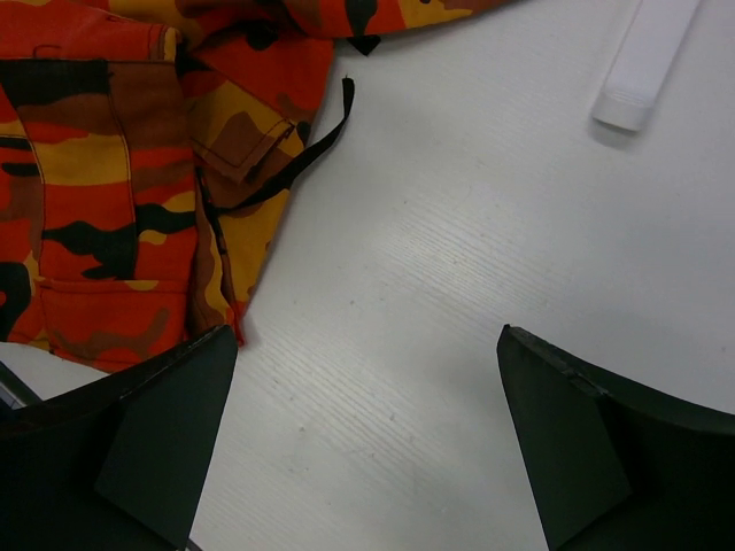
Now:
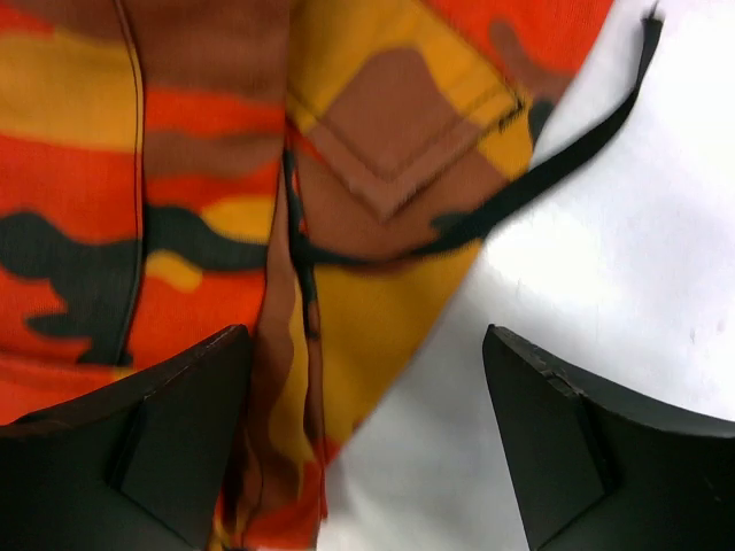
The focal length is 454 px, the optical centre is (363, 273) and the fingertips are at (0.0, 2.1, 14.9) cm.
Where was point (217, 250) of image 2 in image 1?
[172, 222]
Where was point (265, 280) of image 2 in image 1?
[197, 231]
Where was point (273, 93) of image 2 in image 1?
[185, 143]
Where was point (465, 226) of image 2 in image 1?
[277, 181]
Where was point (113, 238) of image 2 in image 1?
[121, 226]
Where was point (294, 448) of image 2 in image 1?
[218, 304]
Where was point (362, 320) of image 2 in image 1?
[243, 238]
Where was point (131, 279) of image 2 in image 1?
[132, 245]
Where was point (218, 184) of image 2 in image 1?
[165, 188]
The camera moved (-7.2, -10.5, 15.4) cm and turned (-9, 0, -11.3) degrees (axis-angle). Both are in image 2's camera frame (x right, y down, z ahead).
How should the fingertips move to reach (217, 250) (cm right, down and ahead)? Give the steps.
Same point in image 1: (172, 222)
Lens distortion: small
With the camera's turn undone = (172, 222) rotated by (9, 0, 11.3) degrees = (186, 110)
Disparity in y = 110 − 250 = -140 px
Pixels from centre = 110 − 273 = -163 px
Depth = (focal length × move down − pixels from centre × move ahead) ÷ disparity = (454 × (-10.5) − (-163) × 15.4) ÷ (-140) = (-4767 − (-2510.2)) ÷ (-140) = -2256.8 ÷ (-140) = 16.1 cm
Right of the camera = (x − centre x) × depth ÷ focal length = (217 − 363) × 16.1 ÷ 454 = -5.2 cm
Down from the camera = (y − centre y) × depth ÷ focal length = (250 − 273) × 16.1 ÷ 454 = -0.8 cm
From the fingertips = (right, down, depth) − fingertips = (-5.2, -0.8, 16.1) − (0.0, 2.1, 14.9) = (-5.2, -2.9, 1.2) cm
Between the fingers? no
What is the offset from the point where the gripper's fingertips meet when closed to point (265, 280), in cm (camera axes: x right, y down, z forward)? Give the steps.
Same point in image 1: (197, 231)
Lens distortion: small
With the camera's turn undone = (197, 231) rotated by (9, 0, 11.3) degrees = (210, 125)
Disparity in y = 125 − 280 = -155 px
Pixels from centre = 125 − 273 = -148 px
Depth = (focal length × move down − pixels from centre × move ahead) ÷ disparity = (454 × (-10.5) − (-148) × 15.4) ÷ (-155) = (-4767 − (-2279.2)) ÷ (-155) = -2487.8 ÷ (-155) = 16.1 cm
Right of the camera = (x − centre x) × depth ÷ focal length = (265 − 363) × 16.1 ÷ 454 = -3.5 cm
Down from the camera = (y − centre y) × depth ÷ focal length = (280 − 273) × 16.1 ÷ 454 = 0.2 cm
From the fingertips = (right, down, depth) − fingertips = (-3.5, 0.2, 16.1) − (0.0, 2.1, 14.9) = (-3.5, -1.9, 1.2) cm
Between the fingers? no
